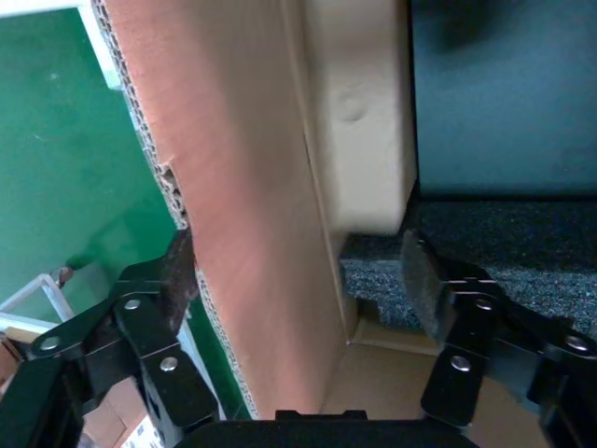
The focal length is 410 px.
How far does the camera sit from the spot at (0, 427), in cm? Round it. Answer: 7 centimeters.
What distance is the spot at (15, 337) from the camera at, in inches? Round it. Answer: 51 inches.
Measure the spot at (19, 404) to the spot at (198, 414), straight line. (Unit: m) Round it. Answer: 0.04 meters.
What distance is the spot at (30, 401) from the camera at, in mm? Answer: 78 millimeters.
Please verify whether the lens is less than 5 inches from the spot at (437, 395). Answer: Yep.
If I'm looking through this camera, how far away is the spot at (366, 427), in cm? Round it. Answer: 8 centimeters.
